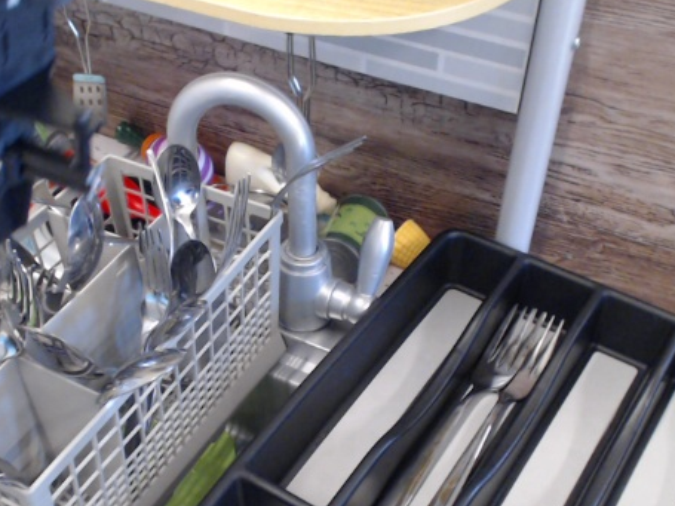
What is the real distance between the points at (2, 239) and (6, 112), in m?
0.063
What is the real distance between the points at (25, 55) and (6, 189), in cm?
4.8
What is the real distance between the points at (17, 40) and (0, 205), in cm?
5.8
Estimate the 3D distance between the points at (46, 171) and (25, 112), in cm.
2.3
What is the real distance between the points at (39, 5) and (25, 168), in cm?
5.7
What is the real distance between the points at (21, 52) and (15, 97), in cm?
1.8
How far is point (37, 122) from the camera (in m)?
0.306
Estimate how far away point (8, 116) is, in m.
0.308
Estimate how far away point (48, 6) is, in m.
0.324
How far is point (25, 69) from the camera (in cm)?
32.4
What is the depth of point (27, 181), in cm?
34.7
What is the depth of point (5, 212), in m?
0.349
